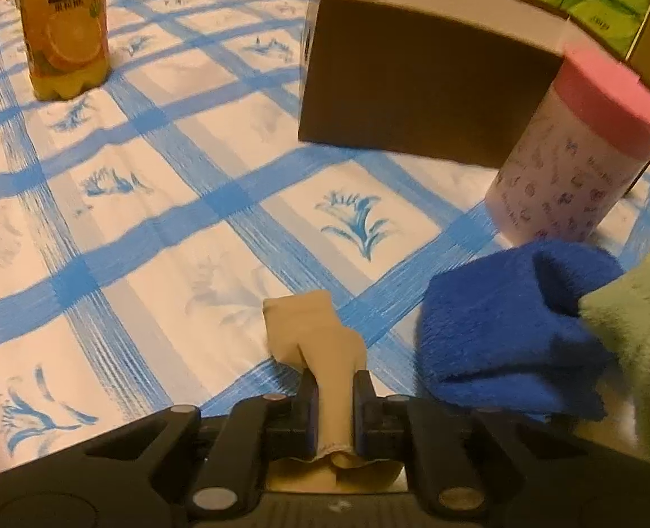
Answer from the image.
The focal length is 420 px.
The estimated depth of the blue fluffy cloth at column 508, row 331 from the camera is 17.6 cm.
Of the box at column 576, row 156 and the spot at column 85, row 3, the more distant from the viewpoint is the spot at column 85, row 3.
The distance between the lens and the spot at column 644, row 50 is 44.2 cm.
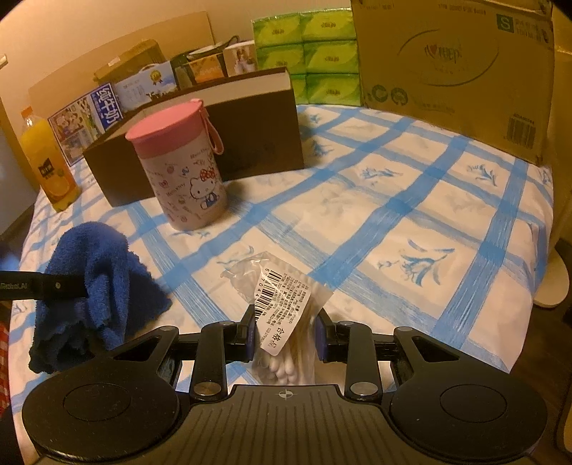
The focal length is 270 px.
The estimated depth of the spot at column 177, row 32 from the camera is 126.4 cm.
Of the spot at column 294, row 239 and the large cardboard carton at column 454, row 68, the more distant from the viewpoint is the large cardboard carton at column 454, row 68.
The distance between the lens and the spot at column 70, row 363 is 15.7 cm.
